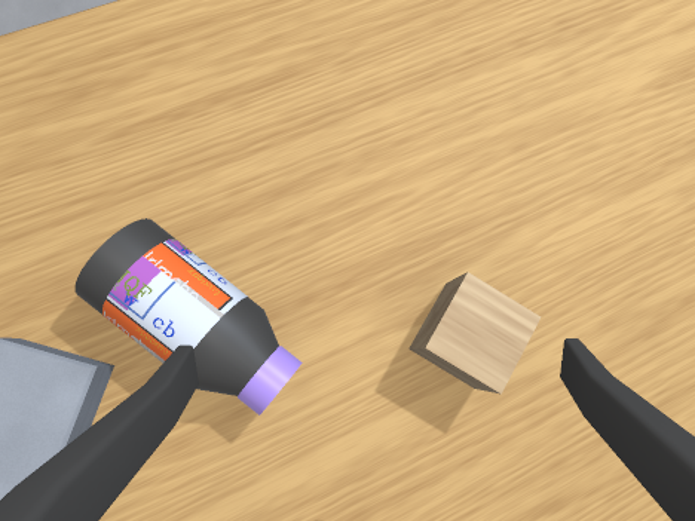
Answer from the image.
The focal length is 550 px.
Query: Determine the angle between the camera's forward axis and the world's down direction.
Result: 11°
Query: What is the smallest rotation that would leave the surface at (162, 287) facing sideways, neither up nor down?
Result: 80°
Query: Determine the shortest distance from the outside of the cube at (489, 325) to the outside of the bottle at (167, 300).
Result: 55 mm
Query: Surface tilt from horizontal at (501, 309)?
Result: 0°
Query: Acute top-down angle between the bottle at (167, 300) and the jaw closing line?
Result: 39°
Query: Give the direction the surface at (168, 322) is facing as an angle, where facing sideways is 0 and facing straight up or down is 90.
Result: 75°
